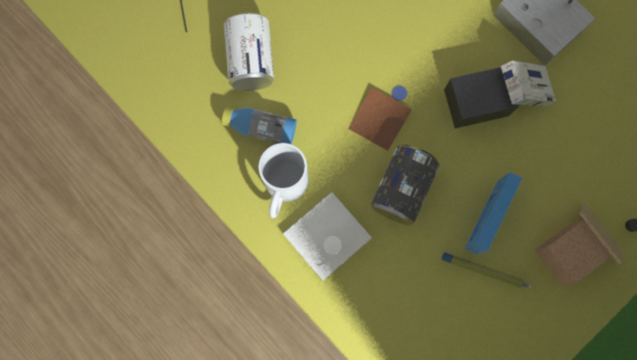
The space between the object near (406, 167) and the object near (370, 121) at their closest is 2.2 cm.
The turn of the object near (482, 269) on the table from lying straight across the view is 20°.
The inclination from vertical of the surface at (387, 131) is 82°.
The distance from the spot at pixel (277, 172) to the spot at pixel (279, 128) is 7.5 cm.
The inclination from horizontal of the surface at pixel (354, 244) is 0°.
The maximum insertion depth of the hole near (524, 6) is 0.9 cm.
